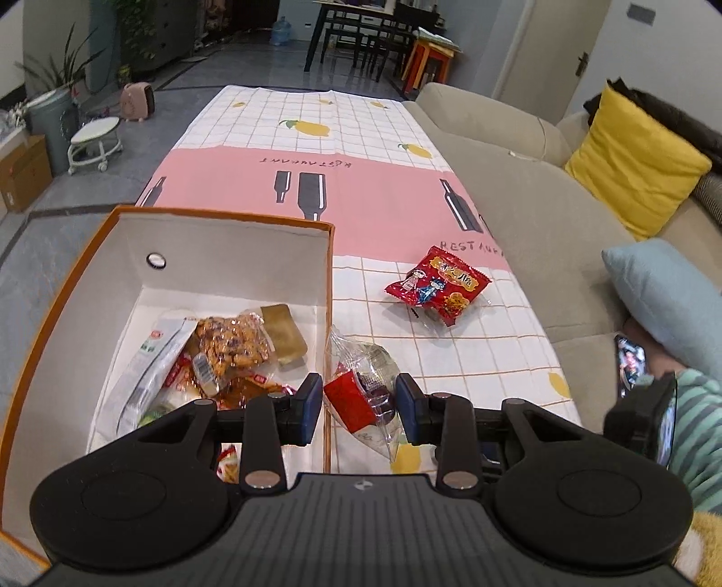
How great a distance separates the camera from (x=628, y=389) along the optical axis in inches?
14.94

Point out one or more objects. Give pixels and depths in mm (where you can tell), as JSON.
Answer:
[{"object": "red snack packet", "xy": [437, 283], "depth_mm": 369}, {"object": "yellow cushion", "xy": [636, 157]}, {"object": "orange box", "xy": [216, 215], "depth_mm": 266}, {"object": "beige sofa", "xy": [532, 193], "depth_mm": 711}, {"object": "tablecloth", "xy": [352, 199], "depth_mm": 519}, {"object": "blue cushion", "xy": [667, 293]}]

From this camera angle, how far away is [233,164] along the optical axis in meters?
0.523

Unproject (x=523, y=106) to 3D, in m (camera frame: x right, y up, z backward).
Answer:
(1.312, 1.598, -2.181)

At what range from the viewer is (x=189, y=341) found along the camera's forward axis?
28.1 cm

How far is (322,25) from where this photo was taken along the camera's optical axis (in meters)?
2.388

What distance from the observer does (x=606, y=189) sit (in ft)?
2.653

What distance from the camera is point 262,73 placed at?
2.359 metres

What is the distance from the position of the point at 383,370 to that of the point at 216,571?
4.46 inches

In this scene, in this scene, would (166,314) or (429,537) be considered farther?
(166,314)

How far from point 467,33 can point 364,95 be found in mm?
1074

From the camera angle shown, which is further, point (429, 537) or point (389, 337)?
point (389, 337)

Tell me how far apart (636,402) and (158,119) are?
2.179 metres

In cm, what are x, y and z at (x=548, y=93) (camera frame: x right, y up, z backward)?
(151.0, 170.1, -205.0)

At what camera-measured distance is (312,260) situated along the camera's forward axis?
0.309 m

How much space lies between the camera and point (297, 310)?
1.166 feet

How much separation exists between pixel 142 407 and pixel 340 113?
31.91 inches

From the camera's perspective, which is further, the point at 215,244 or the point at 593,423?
the point at 593,423
